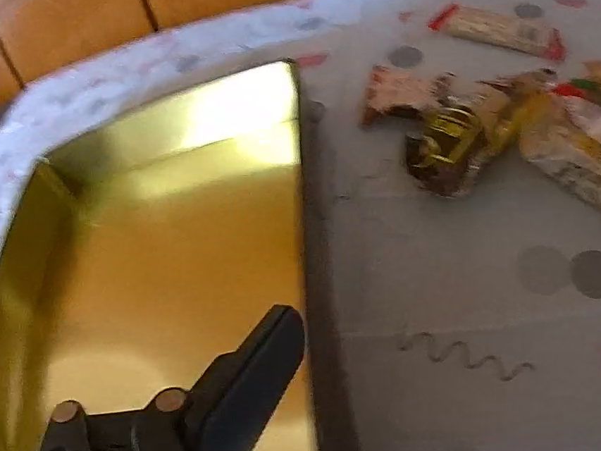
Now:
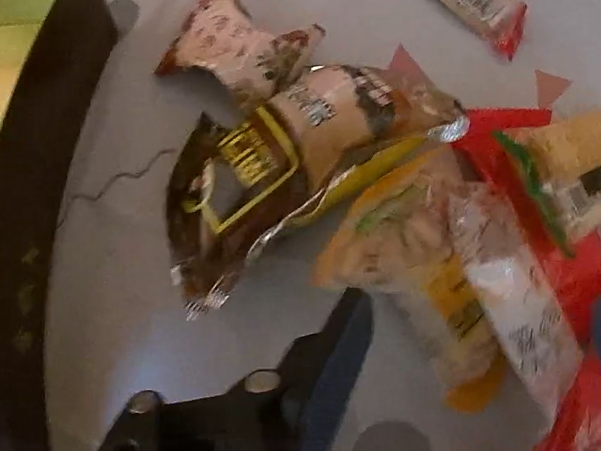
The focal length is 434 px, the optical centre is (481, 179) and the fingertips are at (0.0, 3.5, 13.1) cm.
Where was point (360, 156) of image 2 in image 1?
[507, 113]
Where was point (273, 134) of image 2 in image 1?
[459, 113]
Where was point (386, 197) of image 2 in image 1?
[533, 123]
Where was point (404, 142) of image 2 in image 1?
[527, 102]
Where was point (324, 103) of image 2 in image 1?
[480, 94]
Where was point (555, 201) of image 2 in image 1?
out of view
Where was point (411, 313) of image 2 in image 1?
[576, 178]
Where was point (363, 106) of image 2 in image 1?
[499, 89]
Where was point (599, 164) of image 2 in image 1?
out of view
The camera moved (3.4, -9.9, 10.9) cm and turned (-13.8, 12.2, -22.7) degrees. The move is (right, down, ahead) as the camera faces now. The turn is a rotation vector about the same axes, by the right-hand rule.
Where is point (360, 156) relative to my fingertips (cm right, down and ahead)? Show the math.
In image 1: (507, 113)
Lens distortion: small
Without the rotation = (507, 113) rotated by (13.8, -12.2, 22.7) degrees = (462, 0)
Disparity in y = 0 - 156 = -156 px
Pixels from centre = 0 - 179 = -179 px
Depth = (focal length · move down - pixels from centre · move ahead) / disparity = (434 · (-9.9) - (-179) · 10.9) / (-156) = (-4296.6 - (-1951.1)) / (-156) = -2345.5 / (-156) = 15.0 cm
Right of the camera = (x - centre x) · depth / focal length = (360 - 481) · 15.0 / 434 = -4.2 cm
Down from the camera = (y - centre y) · depth / focal length = (156 - 179) · 15.0 / 434 = -0.8 cm
Offset = (right, down, depth) - fingertips = (-4.2, -0.8, 15.0) - (0.0, 3.5, 13.1) = (-4.2, -4.3, 1.9) cm
Would closing now pinch that exact spot? no
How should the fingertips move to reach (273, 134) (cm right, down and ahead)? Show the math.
In image 1: (459, 113)
Lens distortion: significant, but it mostly cancels in the depth
Without the rotation = (459, 113) rotated by (13.8, -12.2, 22.7) degrees = (413, -25)
Disparity in y = -25 - 134 = -159 px
Pixels from centre = -25 - 179 = -204 px
Depth = (focal length · move down - pixels from centre · move ahead) / disparity = (434 · (-9.9) - (-204) · 10.9) / (-159) = (-4296.6 - (-2223.6)) / (-159) = -2073 / (-159) = 13.0 cm
Right of the camera ≈ -6.8 cm
Down from the camera ≈ -1.5 cm
Offset = (right, down, depth) - fingertips = (-6.8, -1.5, 13.0) - (0.0, 3.5, 13.1) = (-6.8, -5.0, -0.1) cm
Would closing now pinch that exact spot? no
